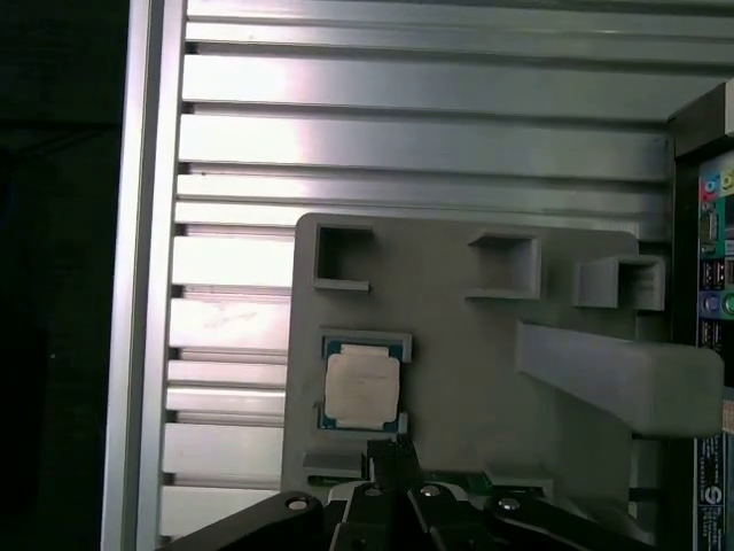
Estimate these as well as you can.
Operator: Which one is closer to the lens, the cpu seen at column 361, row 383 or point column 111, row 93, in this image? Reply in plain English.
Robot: The cpu seen at column 361, row 383, I think.
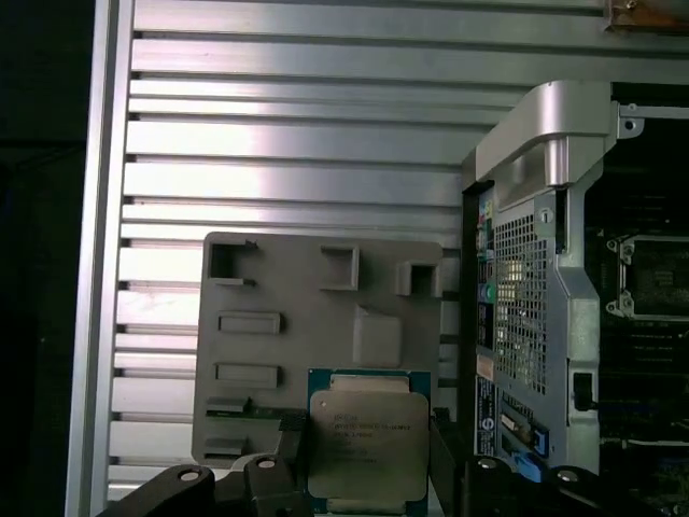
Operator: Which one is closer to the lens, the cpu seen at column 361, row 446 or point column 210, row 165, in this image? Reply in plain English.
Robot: The cpu seen at column 361, row 446, I think.
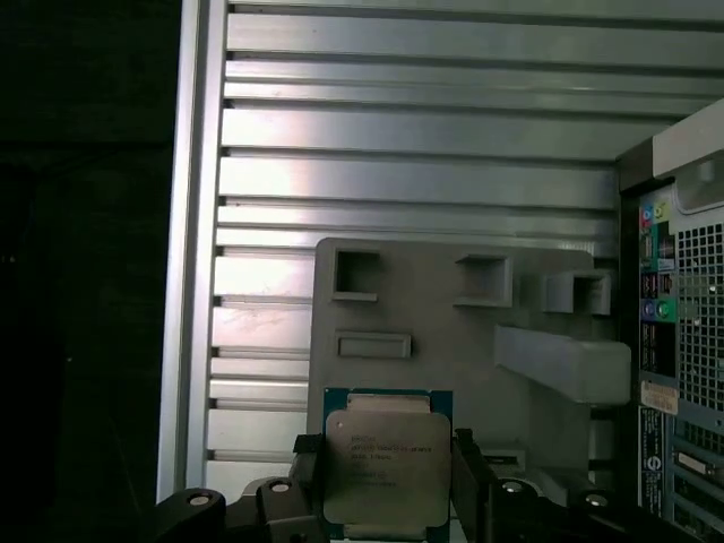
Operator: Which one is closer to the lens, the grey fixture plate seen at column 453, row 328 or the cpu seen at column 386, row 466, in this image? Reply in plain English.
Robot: The cpu, I think.
